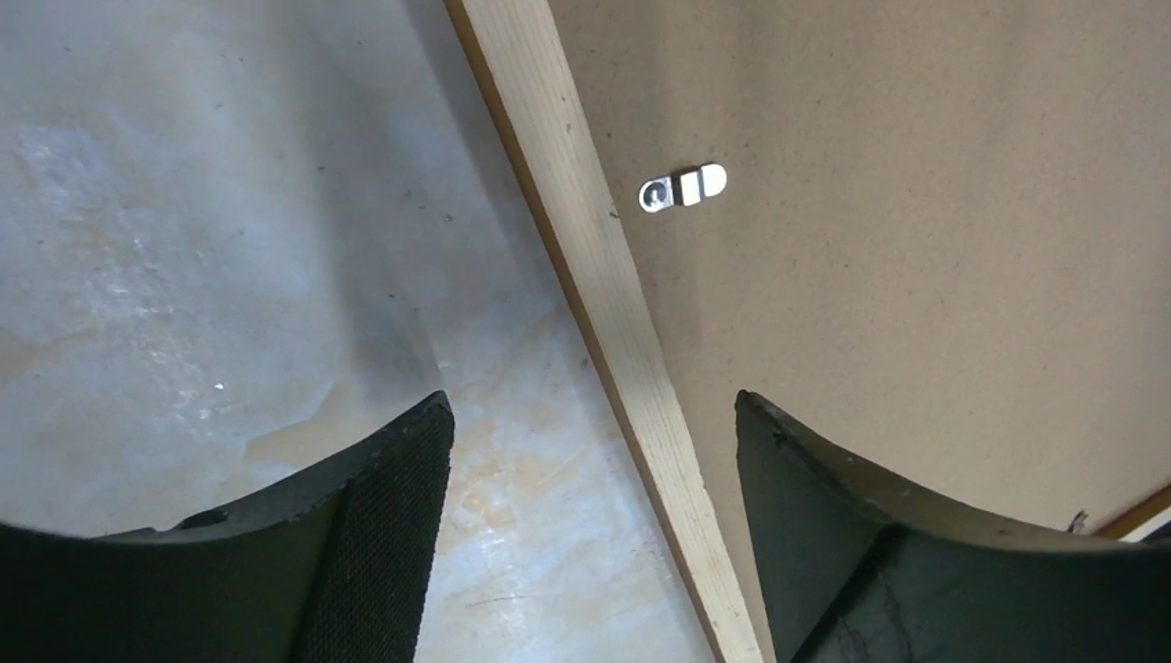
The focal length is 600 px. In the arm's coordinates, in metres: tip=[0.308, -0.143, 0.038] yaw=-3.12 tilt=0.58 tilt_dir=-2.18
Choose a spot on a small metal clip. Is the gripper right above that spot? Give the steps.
Small metal clip: pixel (689, 185)
Where the gripper would land: (565, 368)
Offset right in the picture ≈ 0.033 m
Offset up in the picture ≈ 0.050 m
Picture right, in the arm's axes = (cos(yaw), sin(yaw)) = (cos(-3.12), sin(-3.12)) = (-1.000, -0.022)
Picture up, in the arm's axes = (-sin(yaw), cos(yaw)) = (0.022, -1.000)
Move = offset right · picture right + offset up · picture up = 0.033 · (-1.000, -0.022) + 0.050 · (0.022, -1.000) = (-0.032, -0.051) m
Goal = tip + move = (0.308, -0.143) + (-0.032, -0.051) = (0.276, -0.194) m
Length of the move = √((-0.032)² + (-0.051)²) = 0.060 m
Lined up (within 0.02 m)? 0.060 ≥ 0.02, so no
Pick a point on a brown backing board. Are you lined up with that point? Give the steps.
Brown backing board: pixel (913, 282)
Where the gripper would land: (565, 368)
Offset right in the picture ≈ 0.125 m
Offset up in the picture ≈ 0.012 m
Picture right, in the arm's axes = (cos(yaw), sin(yaw)) = (cos(-3.12), sin(-3.12)) = (-1.000, -0.022)
Picture up, in the arm's axes = (-sin(yaw), cos(yaw)) = (0.022, -1.000)
Move = offset right · picture right + offset up · picture up = 0.125 · (-1.000, -0.022) + 0.012 · (0.022, -1.000) = (-0.125, -0.015) m
Goal = tip + move = (0.308, -0.143) + (-0.125, -0.015) = (0.183, -0.158) m
Length of the move = √((-0.125)² + (-0.015)²) = 0.126 m
Lined up (within 0.02 m)? 0.126 ≥ 0.02, so no
